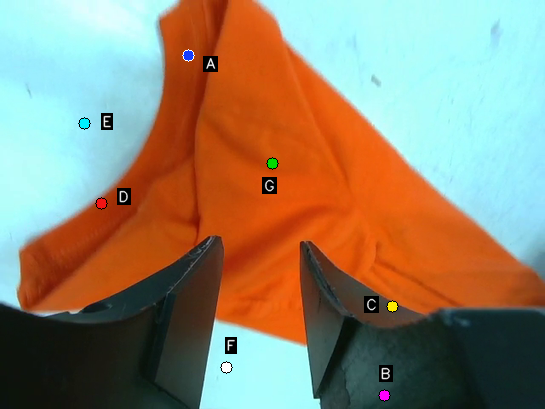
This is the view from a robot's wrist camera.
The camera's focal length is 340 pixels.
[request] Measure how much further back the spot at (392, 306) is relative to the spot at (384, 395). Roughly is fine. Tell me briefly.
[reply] About 3 cm further away.
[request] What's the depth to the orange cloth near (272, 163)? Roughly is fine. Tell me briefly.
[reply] The orange cloth near (272, 163) sits about 24 cm away.
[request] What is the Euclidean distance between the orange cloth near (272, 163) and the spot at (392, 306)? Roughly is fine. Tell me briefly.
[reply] I'd say 17 cm.
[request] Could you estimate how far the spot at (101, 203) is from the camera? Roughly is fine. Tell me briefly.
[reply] 22 cm from the camera.
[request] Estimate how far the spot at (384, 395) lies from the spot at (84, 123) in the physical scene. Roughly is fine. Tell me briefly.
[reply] Approximately 21 cm.
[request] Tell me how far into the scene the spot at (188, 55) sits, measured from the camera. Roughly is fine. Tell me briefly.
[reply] Close to 20 cm.
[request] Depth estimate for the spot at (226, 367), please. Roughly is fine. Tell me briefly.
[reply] 32 cm from the camera.
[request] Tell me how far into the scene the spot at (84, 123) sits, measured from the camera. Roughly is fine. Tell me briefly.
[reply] Estimated at 20 cm.
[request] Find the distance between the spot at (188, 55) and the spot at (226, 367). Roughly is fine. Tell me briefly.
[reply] They're about 27 cm apart.
